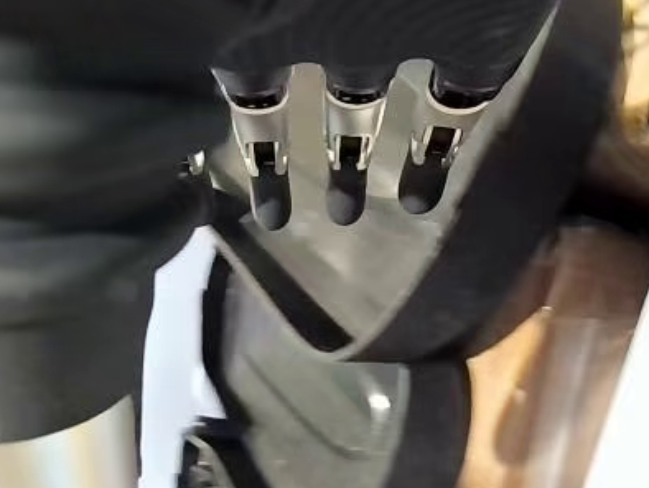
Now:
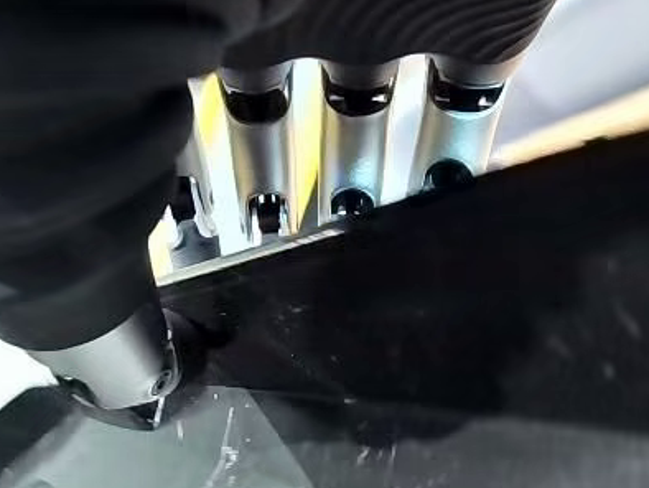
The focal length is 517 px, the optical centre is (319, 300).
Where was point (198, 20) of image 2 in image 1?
on the gripper
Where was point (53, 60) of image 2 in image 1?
on the gripper
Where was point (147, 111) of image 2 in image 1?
on the gripper
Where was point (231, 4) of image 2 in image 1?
on the gripper
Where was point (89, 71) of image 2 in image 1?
on the gripper
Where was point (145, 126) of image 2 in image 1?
on the gripper
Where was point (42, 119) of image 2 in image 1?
on the gripper
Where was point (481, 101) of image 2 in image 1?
on the gripper
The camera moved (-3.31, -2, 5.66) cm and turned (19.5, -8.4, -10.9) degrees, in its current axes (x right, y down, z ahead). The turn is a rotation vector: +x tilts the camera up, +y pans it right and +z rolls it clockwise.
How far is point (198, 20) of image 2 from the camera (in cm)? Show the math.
Match in image 1: it moves with the camera, so can't triangulate
Depth ≈ 5.1 cm
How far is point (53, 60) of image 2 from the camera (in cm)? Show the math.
Match in image 1: it moves with the camera, so can't triangulate
Depth ≈ 4.2 cm
